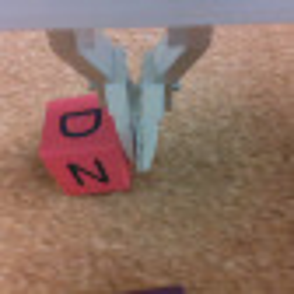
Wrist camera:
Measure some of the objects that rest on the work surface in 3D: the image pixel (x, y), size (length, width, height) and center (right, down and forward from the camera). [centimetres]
1. red letter cube: [82, 148]; [3.7, 3.0, 4.4]; [-2.8, 0.1, 18.3] cm

